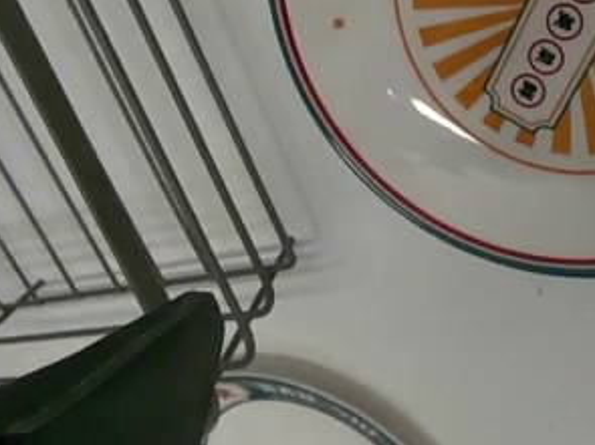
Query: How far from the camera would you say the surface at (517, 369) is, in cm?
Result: About 33.4 cm from the camera.
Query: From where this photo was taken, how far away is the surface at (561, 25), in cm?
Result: Roughly 25.4 cm from the viewpoint.
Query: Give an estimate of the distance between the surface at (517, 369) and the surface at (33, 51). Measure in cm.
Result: About 22.3 cm, straight-line.
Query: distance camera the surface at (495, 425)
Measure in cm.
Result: It's 35.6 cm away.
